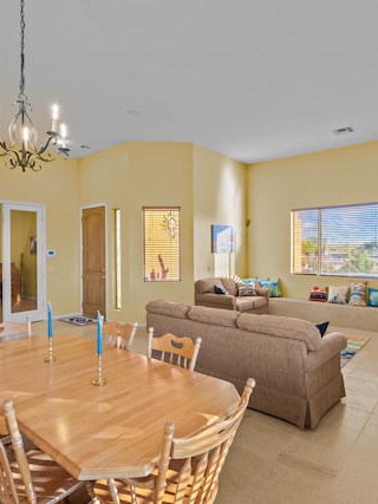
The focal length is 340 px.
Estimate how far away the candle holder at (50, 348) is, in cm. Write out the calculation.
Edge pixels: (52, 336), (49, 363)
Real size ≈ 17.7 cm
Apparent size = √((52 − 49)² + (363 − 336)²) = 27 px
Distance = focal length × real size / apparent size = 340 × 17.7 / 27 = 222.9 cm
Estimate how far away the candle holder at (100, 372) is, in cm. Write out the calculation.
Edge pixels: (102, 355), (96, 386)
Real size ≈ 17.7 cm
Apparent size = √((102 − 96)² + (386 − 355)²) = 32 px
Distance = focal length × real size / apparent size = 340 × 17.7 / 32 = 188.1 cm
